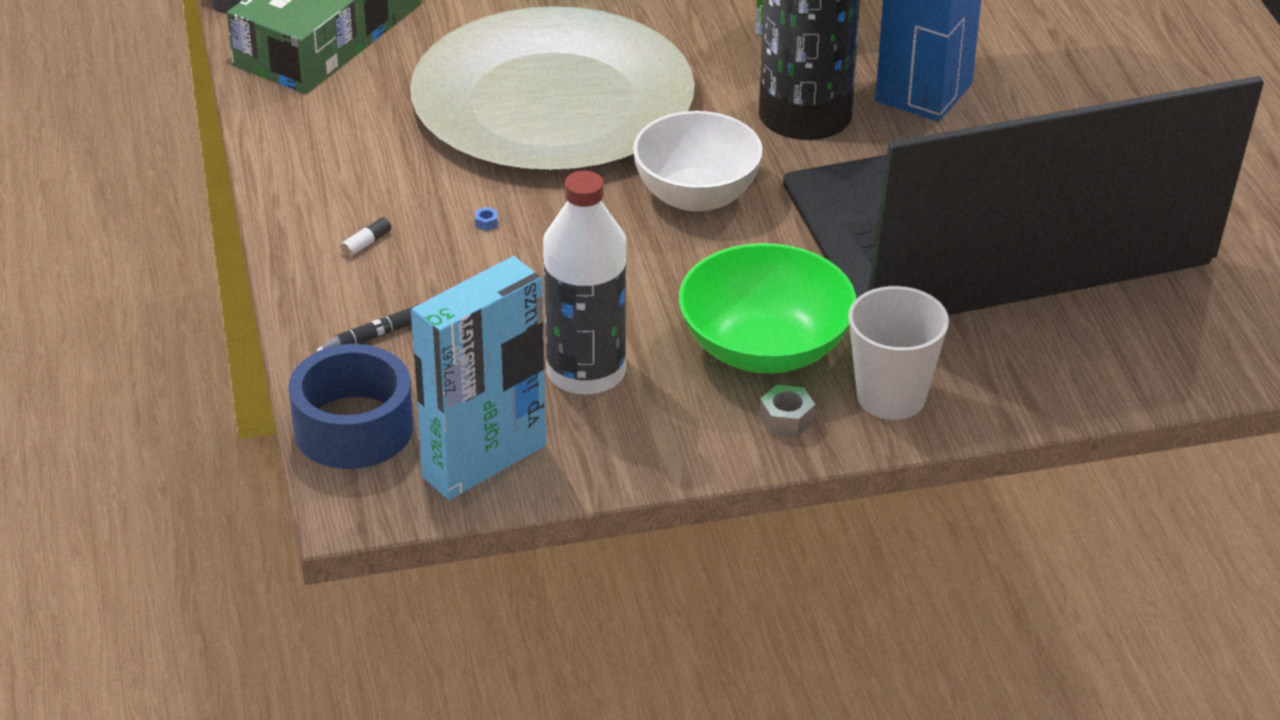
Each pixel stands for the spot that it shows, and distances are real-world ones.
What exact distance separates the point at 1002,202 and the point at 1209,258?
241 millimetres

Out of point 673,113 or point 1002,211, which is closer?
point 1002,211

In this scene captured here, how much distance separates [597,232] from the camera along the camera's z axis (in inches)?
80.90

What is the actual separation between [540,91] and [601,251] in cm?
44.6

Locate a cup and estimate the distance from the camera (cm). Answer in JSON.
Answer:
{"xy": [895, 349], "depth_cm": 206.1}

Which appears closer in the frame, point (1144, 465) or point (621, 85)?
point (621, 85)

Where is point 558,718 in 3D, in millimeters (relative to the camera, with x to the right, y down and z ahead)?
(-91, 401, 2924)

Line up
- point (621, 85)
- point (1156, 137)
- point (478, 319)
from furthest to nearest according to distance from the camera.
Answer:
point (621, 85) > point (1156, 137) > point (478, 319)

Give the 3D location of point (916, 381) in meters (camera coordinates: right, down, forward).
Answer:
(0.222, 0.017, 2.094)

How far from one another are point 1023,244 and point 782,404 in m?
0.25

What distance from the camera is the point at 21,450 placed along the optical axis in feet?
10.67

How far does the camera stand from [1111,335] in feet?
7.24

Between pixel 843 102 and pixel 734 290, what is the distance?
278mm

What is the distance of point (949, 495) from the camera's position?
3.20 meters

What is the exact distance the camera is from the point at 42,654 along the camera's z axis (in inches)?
117.82

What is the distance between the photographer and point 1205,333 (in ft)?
7.25

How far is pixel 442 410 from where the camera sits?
1989mm

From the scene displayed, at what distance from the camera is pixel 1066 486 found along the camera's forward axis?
3214 millimetres

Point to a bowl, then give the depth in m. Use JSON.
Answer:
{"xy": [766, 306], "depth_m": 2.224}
